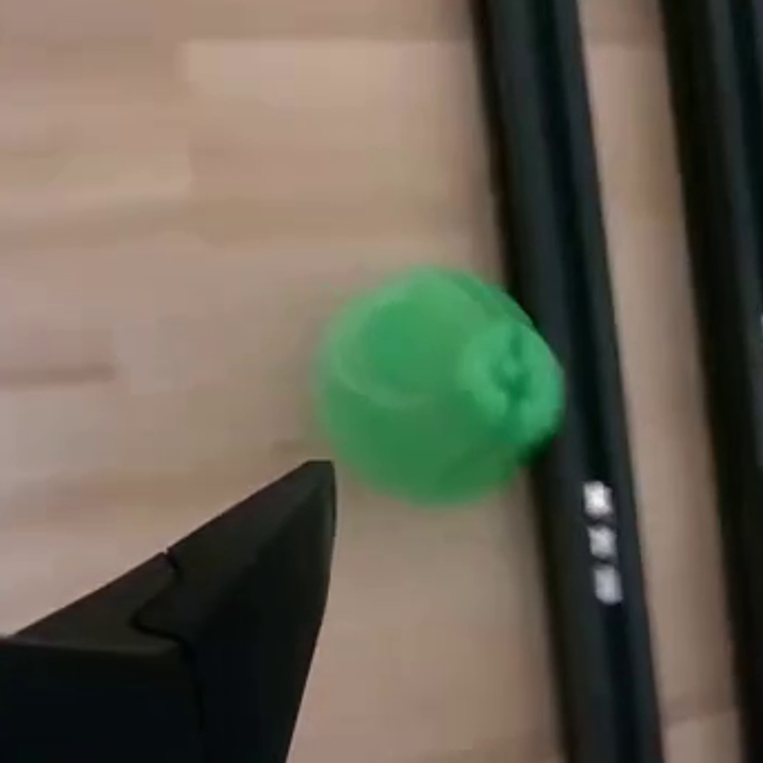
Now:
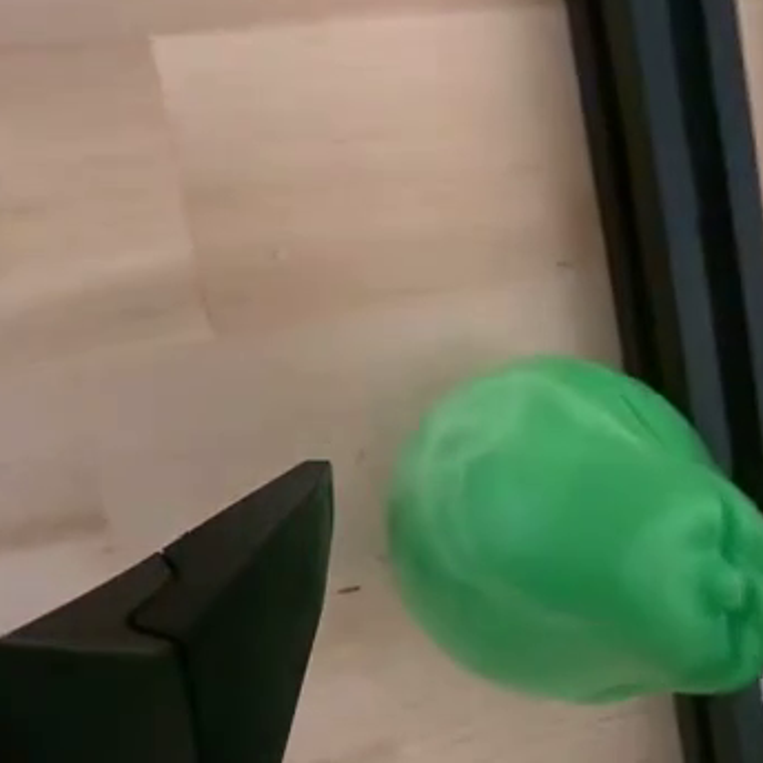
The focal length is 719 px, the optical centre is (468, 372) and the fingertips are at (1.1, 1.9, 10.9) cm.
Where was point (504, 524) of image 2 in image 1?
[387, 350]
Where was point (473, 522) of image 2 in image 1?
[367, 349]
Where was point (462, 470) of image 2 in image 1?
[366, 321]
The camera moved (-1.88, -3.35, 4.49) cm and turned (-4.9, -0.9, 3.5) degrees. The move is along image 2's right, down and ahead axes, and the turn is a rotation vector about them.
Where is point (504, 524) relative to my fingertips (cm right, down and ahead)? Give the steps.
Match in image 1: (387, 350)
Lens distortion: small
With the camera's turn undone = (387, 350) rotated by (4.9, 0.9, -3.5) degrees = (395, 293)
Shift in y = 293 − 524 = -231 px
Pixels from centre = 293 − 372 = -79 px
Depth = (focal length × move down − pixels from centre × move ahead) / shift = (719 × (-3.35) − (-79) × 4.49) / (-231) = (-2408.65 − (-354.71)) / (-231) = -2053.94 / (-231) = 8.9 cm
Right of the camera = (x − centre x) × depth / focal length = (504 − 468) × 8.9 / 719 = 0.4 cm
Down from the camera = (y − centre y) × depth / focal length = (524 − 372) × 8.9 / 719 = 1.9 cm
Offset = (right, down, depth) − fingertips = (0.4, 1.9, 8.9) − (1.1, 1.9, 10.9) = (-0.7, 0.0, -2.0) cm
If I closed now, would that point be between the fingertips? yes
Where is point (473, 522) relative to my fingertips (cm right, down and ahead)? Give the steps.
Match in image 1: (367, 349)
Lens distortion: small
With the camera's turn undone = (367, 349) rotated by (4.9, 0.9, -3.5) degrees = (375, 293)
Shift in y = 293 − 522 = -229 px
Pixels from centre = 293 − 372 = -79 px
Depth = (focal length × move down − pixels from centre × move ahead) / shift = (719 × (-3.35) − (-79) × 4.49) / (-229) = (-2408.65 − (-354.71)) / (-229) = -2053.94 / (-229) = 9.0 cm
Right of the camera = (x − centre x) × depth / focal length = (473 − 468) × 9.0 / 719 = 0.1 cm
Down from the camera = (y − centre y) × depth / focal length = (522 − 372) × 9.0 / 719 = 1.9 cm
Offset = (right, down, depth) − fingertips = (0.1, 1.9, 9.0) − (1.1, 1.9, 10.9) = (-1.0, 0.0, -1.9) cm
If I closed now, would that point be between the fingertips? yes
